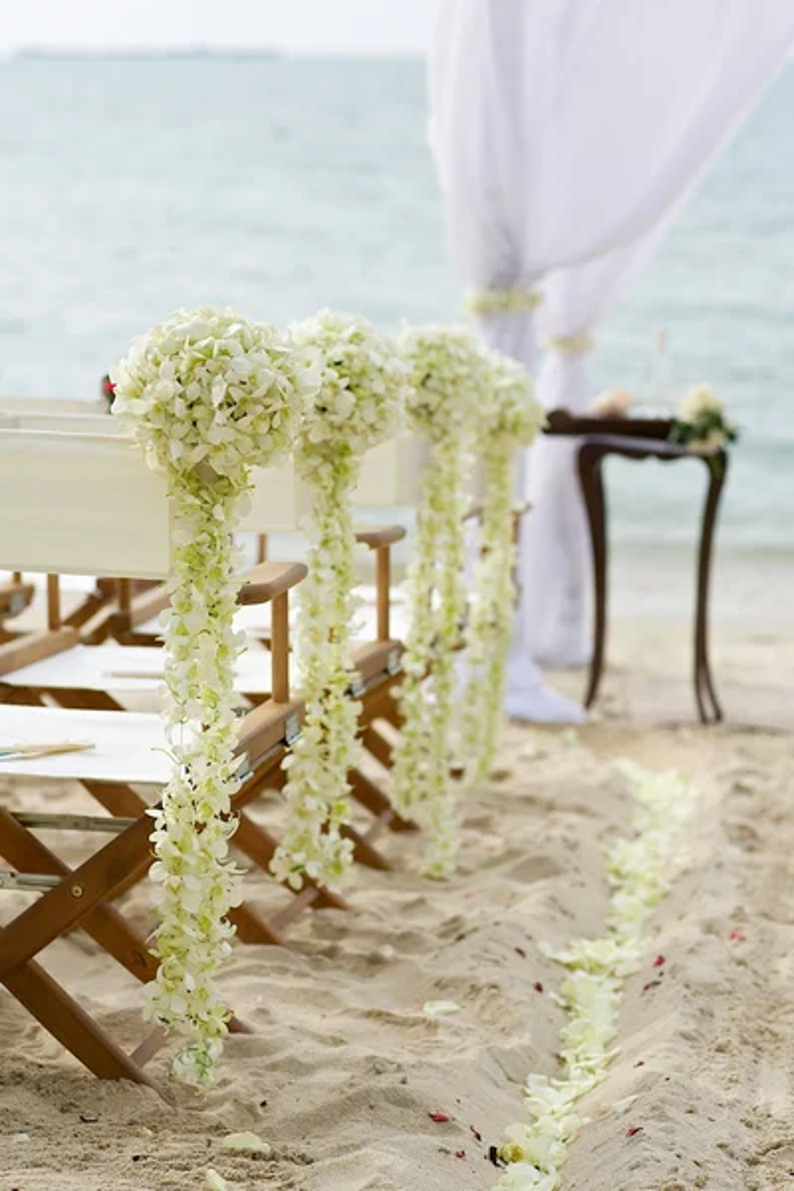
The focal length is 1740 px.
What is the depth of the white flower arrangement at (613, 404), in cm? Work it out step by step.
Edges: (592, 403), (636, 402)
True size ≈ 14.2 cm
Size in the image = √((636 − 592)² + (403 − 402)²) = 44 px
Depth = focal length × true size ÷ size in the image = 1740 × 14.2 ÷ 44 = 561.5 cm
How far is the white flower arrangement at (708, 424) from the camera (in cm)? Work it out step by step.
Edges: (669, 433), (738, 433)
True size ≈ 21.6 cm
Size in the image = 738 − 669 = 69 px
Depth = focal length × true size ÷ size in the image = 1740 × 21.6 ÷ 69 = 544.7 cm
